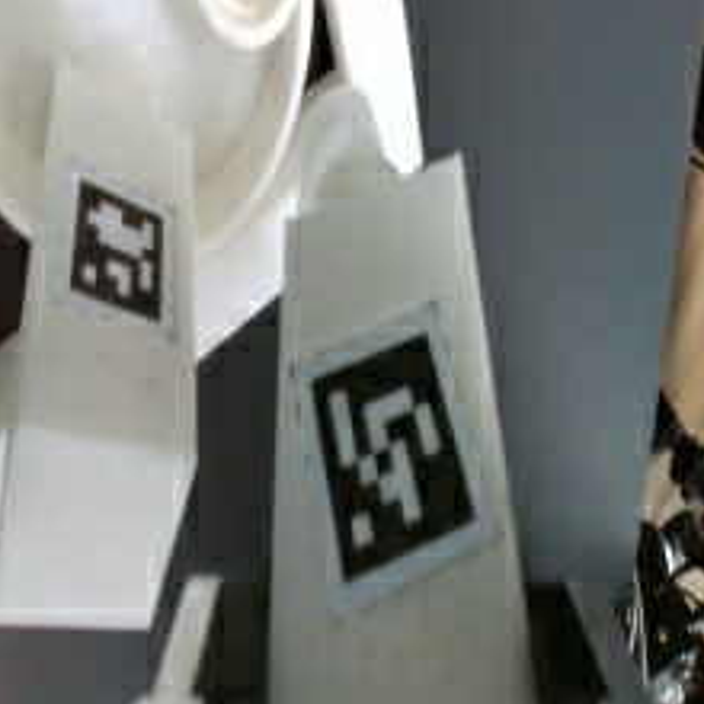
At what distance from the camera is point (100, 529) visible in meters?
0.114

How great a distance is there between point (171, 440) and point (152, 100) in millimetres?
73

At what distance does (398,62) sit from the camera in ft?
0.542

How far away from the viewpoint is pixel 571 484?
367 millimetres

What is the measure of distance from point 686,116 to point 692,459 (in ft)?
1.425

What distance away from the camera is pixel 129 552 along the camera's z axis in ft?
0.393

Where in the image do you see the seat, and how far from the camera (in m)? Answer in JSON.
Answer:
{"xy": [244, 75], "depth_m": 0.171}

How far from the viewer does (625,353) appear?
32.6 centimetres

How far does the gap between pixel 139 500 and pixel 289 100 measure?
85 mm

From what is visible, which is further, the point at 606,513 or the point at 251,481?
the point at 606,513

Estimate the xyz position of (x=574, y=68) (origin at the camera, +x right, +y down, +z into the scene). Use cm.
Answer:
(10.0, -7.2, 22.7)

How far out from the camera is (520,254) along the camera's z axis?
0.260 metres

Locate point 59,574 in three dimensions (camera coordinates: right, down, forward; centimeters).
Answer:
(-6.6, 2.8, 11.5)

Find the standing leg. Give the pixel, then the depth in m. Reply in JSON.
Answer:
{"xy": [116, 251], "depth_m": 0.124}

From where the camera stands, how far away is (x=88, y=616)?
123 mm

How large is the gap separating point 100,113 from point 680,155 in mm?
281

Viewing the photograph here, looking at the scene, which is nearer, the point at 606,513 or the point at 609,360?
the point at 609,360

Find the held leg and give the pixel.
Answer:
(395, 411)

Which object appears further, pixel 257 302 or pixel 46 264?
pixel 257 302

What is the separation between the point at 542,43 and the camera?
0.709 ft
